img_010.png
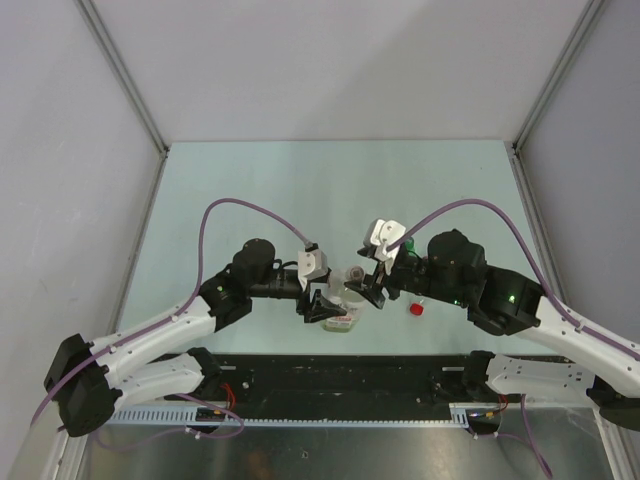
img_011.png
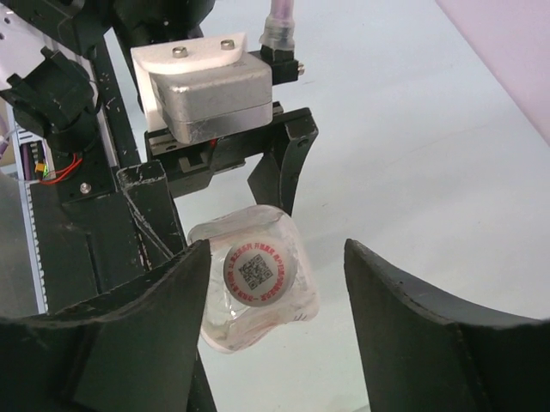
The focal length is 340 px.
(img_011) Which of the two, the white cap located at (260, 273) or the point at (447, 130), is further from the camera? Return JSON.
{"value": "point at (447, 130)"}

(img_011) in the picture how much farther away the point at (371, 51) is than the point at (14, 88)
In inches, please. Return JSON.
{"value_in": 12.5}

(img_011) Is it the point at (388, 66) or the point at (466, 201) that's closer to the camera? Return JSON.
{"value": "point at (466, 201)"}

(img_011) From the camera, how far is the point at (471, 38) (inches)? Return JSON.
{"value_in": 28.2}

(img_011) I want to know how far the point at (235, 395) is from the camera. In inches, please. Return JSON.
{"value_in": 15.6}

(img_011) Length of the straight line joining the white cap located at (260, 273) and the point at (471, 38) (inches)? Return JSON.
{"value_in": 32.1}

